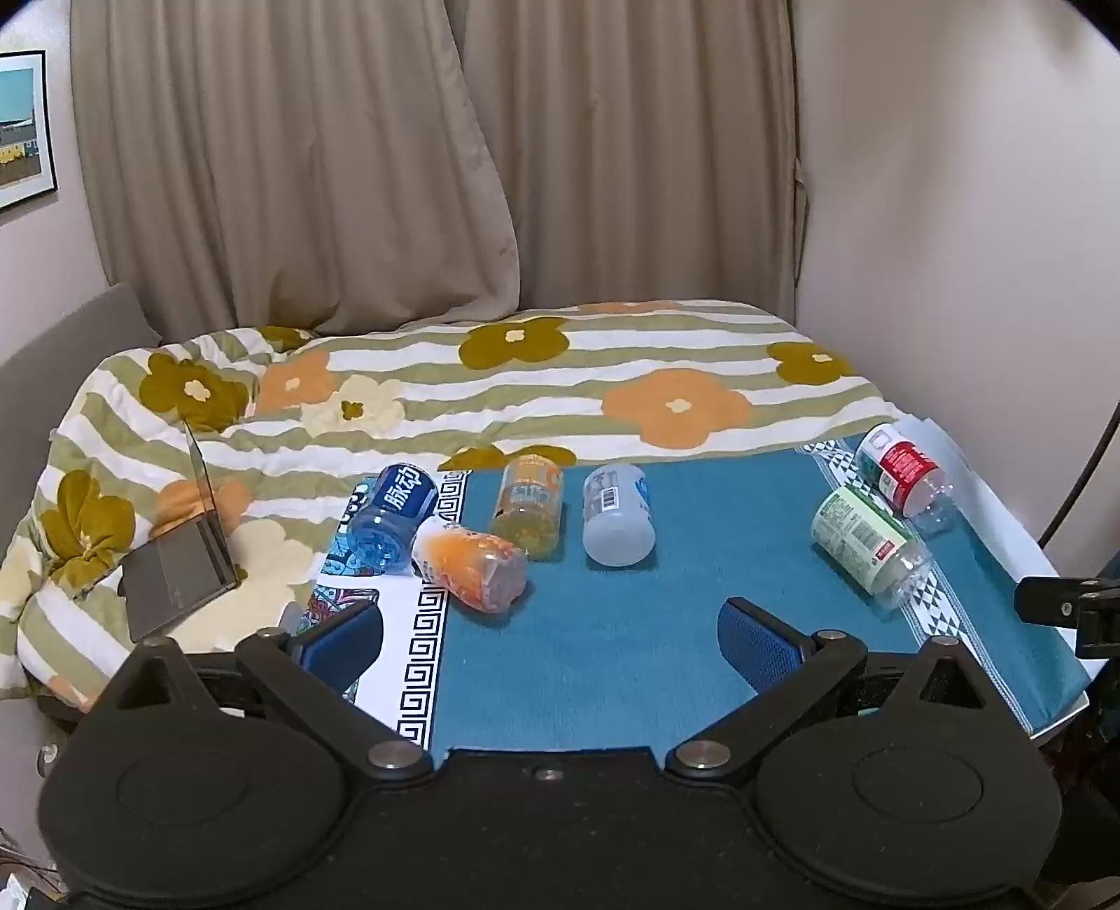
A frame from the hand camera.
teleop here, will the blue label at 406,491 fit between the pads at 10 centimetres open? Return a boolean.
true

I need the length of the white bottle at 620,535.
I make the white bottle at 620,535 about 8.8 centimetres.

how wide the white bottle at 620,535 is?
5.5 centimetres or so.

